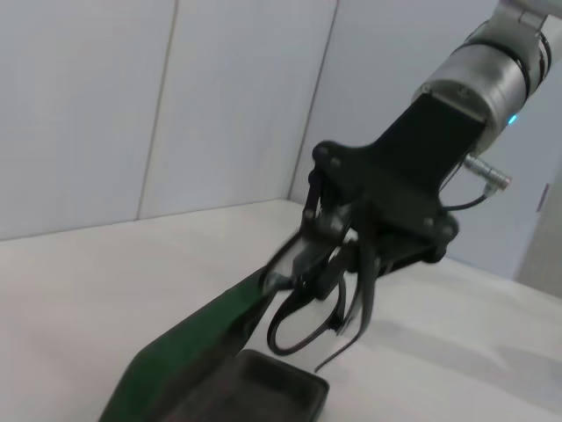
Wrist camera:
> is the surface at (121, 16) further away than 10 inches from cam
Yep
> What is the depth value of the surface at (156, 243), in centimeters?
Approximately 55.9 centimeters
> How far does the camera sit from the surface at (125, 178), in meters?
Approximately 0.566 meters
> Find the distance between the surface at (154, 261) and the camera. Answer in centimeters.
Approximately 51.1 centimeters
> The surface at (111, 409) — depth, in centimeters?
Approximately 21.2 centimeters
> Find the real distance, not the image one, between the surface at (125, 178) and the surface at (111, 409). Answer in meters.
Approximately 0.383 meters
